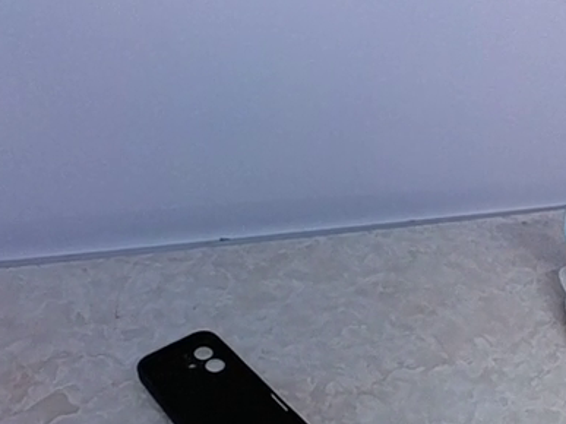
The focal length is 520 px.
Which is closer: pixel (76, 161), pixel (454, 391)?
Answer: Pixel (454, 391)
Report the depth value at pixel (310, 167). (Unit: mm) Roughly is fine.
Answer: About 579 mm
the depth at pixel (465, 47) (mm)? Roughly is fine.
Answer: About 549 mm
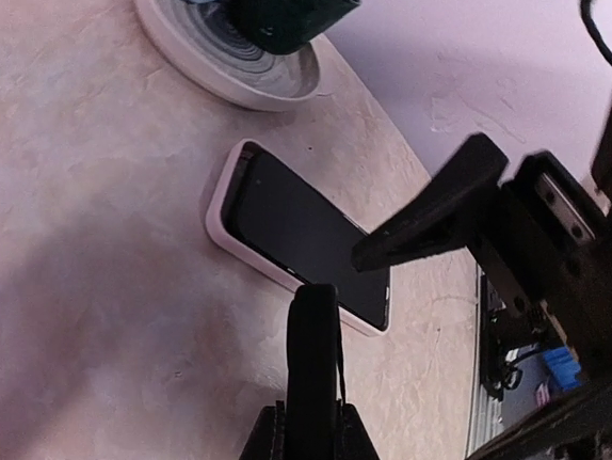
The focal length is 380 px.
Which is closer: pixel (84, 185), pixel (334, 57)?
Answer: Pixel (84, 185)
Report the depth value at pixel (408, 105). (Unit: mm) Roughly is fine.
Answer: About 558 mm
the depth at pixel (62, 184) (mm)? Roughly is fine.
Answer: About 147 mm
